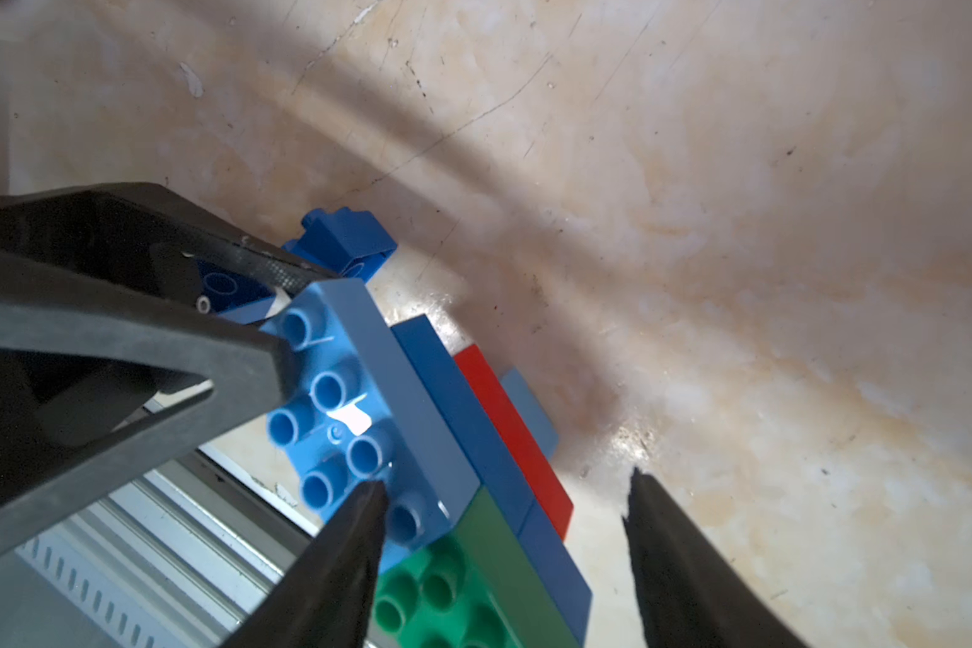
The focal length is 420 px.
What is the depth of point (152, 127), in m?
0.202
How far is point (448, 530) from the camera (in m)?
0.097
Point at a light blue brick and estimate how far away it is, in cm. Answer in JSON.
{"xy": [357, 374], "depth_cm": 10.4}
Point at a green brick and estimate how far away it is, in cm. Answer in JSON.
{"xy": [462, 599], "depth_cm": 9.7}
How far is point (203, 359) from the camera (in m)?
0.093
